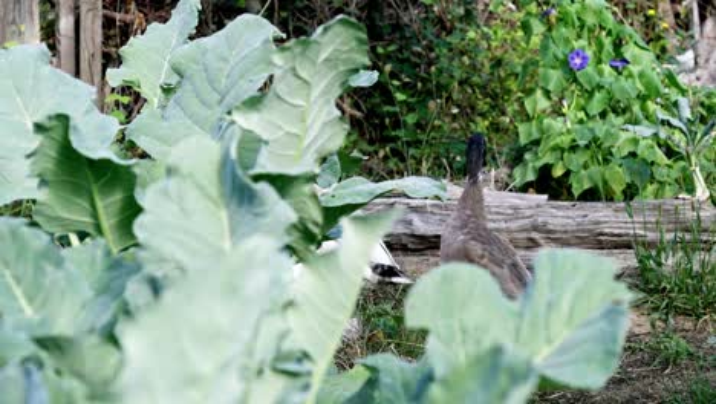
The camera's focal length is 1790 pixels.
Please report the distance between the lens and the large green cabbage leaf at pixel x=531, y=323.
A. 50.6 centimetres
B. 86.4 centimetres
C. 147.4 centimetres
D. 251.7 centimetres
D. 251.7 centimetres
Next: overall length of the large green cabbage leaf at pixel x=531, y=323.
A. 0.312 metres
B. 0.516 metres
A. 0.312 metres
